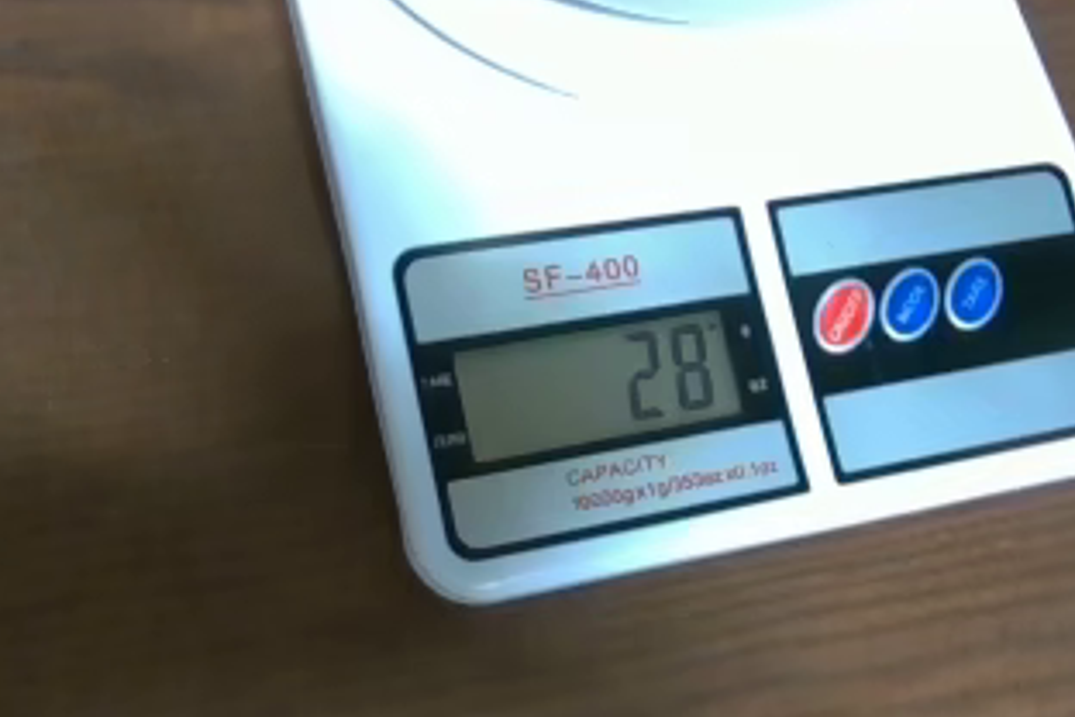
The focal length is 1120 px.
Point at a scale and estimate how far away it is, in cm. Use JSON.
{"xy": [739, 308], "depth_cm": 20.8}
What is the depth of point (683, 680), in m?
0.20
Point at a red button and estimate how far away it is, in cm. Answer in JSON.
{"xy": [849, 301], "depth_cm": 21.3}
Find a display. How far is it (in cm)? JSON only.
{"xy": [625, 380], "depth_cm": 20.2}
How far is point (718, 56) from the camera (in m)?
0.22
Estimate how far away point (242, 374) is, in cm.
20.8
